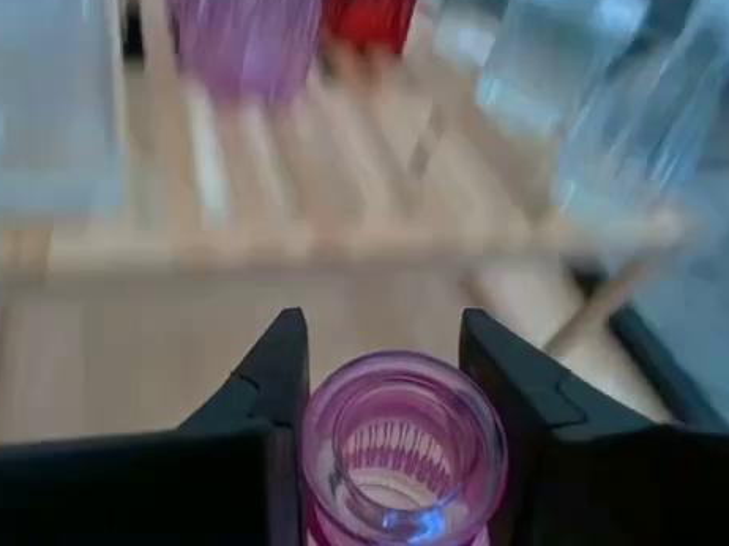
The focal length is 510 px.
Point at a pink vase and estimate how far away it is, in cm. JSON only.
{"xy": [245, 19], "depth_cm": 24.1}
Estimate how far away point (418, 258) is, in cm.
23.0
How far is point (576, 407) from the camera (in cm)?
6.5
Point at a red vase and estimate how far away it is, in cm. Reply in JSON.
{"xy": [368, 2], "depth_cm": 31.0}
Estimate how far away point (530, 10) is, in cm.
28.4
